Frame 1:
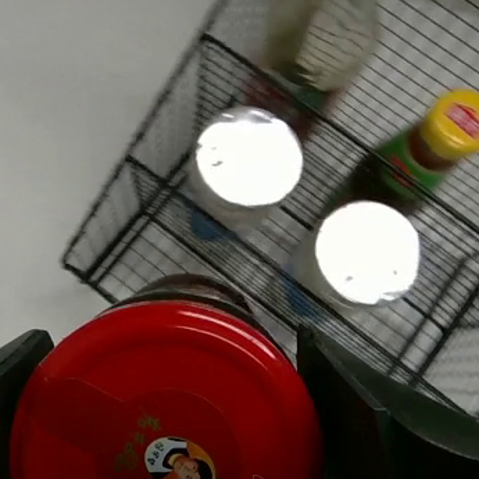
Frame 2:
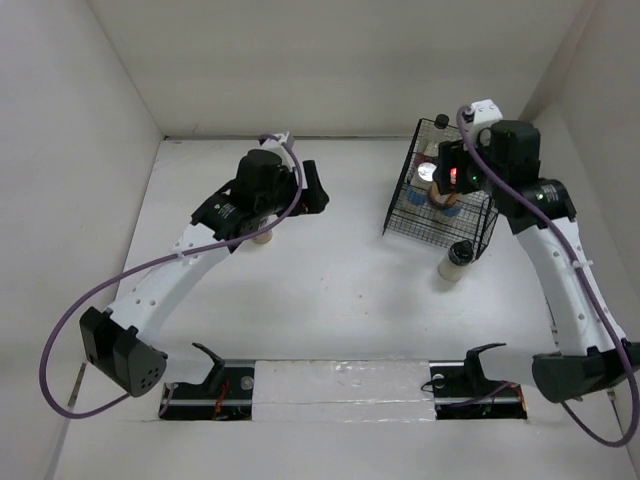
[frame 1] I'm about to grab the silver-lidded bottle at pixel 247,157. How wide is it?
58 millimeters

